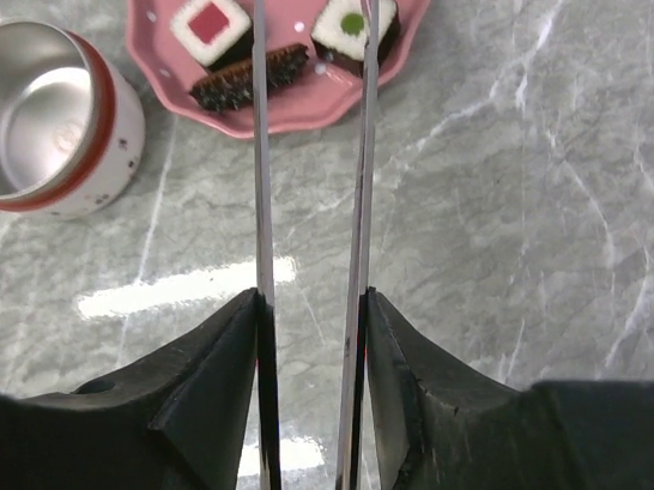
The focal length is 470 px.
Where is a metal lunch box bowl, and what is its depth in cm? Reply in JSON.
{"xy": [40, 123], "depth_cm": 32.1}
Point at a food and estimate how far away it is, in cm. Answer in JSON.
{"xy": [340, 28], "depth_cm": 27.0}
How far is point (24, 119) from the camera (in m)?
0.320
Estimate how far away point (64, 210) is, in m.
0.285
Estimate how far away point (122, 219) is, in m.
0.310
